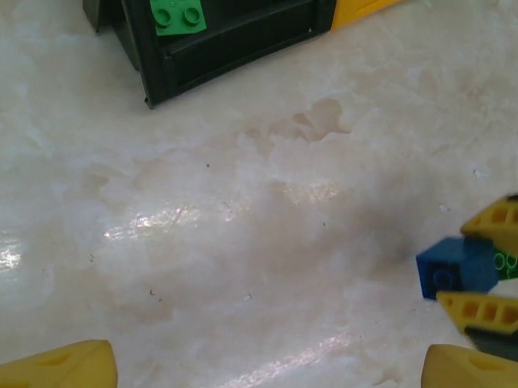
> To end up at the blue brick at (458, 264), should the green brick at (176, 6) be nudged left or right? Format: JSON
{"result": "right"}
> Hey, in this wrist-cam shot, is the blue brick at (458, 264) down or up from the green brick at (176, 6)? Format: JSON
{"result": "down"}
